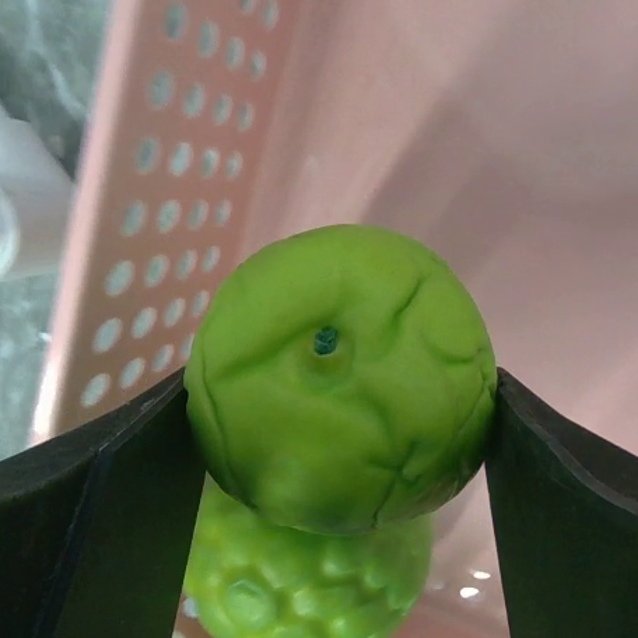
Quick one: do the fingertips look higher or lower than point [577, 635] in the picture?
Higher
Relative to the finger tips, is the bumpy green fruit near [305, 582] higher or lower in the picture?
Lower
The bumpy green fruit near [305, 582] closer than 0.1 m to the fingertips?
Yes
